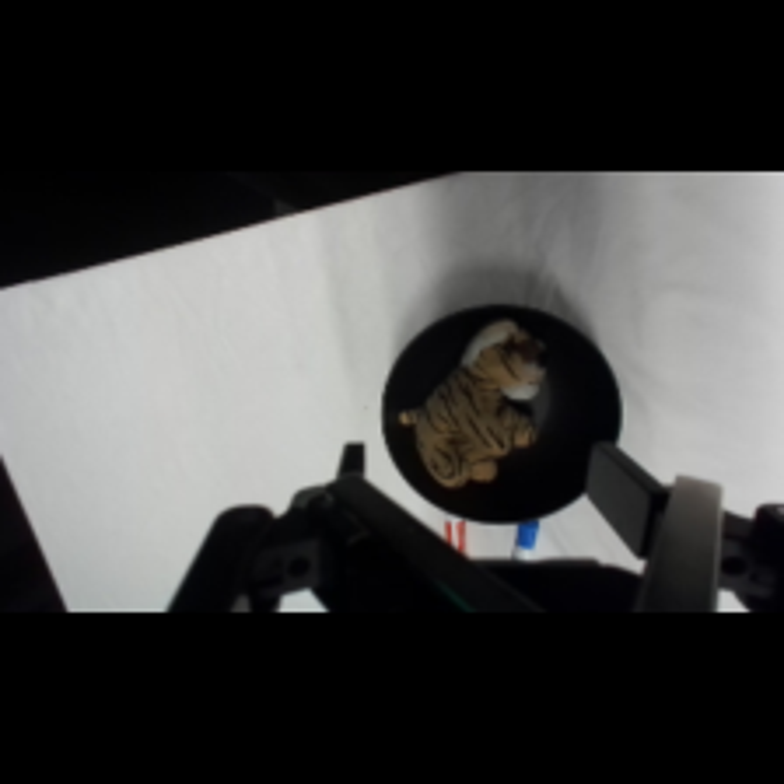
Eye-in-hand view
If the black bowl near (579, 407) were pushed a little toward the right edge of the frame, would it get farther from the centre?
yes
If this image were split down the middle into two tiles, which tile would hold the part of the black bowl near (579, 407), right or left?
right
